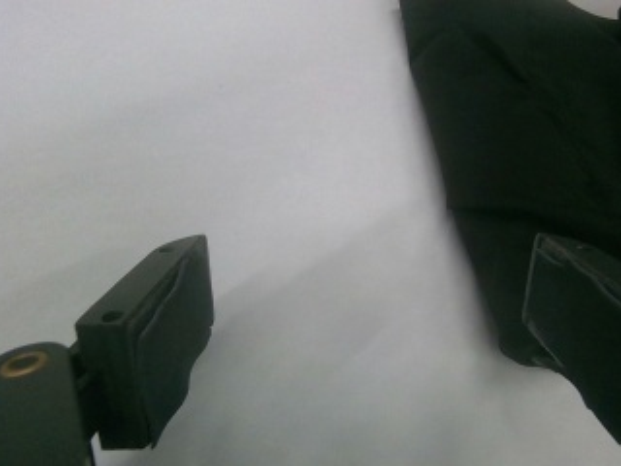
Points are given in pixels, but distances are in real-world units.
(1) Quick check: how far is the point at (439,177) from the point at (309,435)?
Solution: approximately 10.4 cm
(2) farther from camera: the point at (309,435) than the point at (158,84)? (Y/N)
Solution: N
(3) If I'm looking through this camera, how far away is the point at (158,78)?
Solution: approximately 15.5 cm
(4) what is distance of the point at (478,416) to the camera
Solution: approximately 12.4 cm
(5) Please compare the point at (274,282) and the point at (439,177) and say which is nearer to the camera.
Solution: the point at (274,282)
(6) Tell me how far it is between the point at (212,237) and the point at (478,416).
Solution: approximately 9.7 cm
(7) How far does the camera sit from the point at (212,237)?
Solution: approximately 13.2 cm
